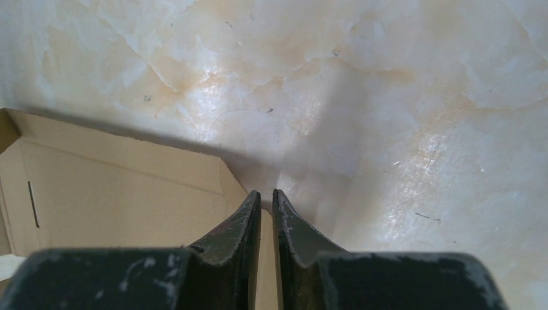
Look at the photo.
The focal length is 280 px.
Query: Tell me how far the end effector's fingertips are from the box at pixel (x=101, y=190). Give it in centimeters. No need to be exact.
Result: It measures 15 centimeters.
